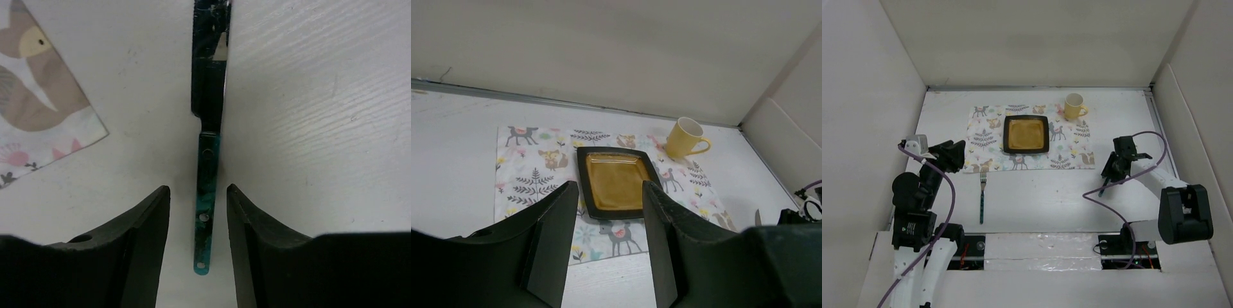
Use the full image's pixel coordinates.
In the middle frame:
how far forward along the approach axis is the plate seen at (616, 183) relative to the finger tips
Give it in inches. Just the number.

9.6

